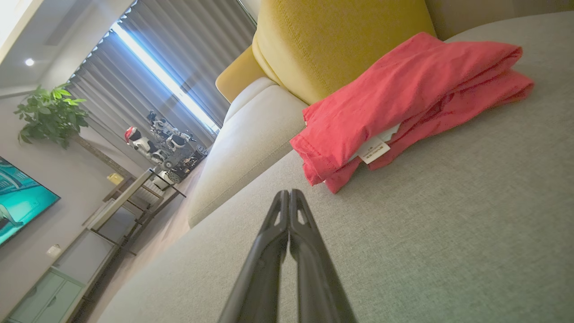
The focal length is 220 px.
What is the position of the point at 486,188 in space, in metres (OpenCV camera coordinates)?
(0.146, 0.007, 0.158)

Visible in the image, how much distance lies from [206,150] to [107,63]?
6.006 feet

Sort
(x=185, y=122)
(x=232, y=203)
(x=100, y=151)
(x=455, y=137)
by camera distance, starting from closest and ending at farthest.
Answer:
(x=455, y=137) → (x=232, y=203) → (x=100, y=151) → (x=185, y=122)

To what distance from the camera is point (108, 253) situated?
2.22 meters

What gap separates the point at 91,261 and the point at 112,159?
1.73 metres

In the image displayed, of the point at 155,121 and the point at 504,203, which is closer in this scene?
the point at 504,203

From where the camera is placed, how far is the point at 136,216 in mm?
2787

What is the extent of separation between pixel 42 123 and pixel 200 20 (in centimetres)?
240.4

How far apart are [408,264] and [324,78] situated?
47.7 centimetres

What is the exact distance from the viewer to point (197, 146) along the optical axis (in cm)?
340.8

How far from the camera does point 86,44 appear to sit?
2.83 meters

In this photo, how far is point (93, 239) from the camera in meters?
2.18

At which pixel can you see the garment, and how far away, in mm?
(403, 89), 204 mm

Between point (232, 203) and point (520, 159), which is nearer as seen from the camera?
point (520, 159)

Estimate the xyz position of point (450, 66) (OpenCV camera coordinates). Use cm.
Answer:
(14.5, -10.1, 19.2)

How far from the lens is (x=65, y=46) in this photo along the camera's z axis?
2.78m

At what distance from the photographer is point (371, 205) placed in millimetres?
210

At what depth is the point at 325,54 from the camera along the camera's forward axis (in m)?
0.49
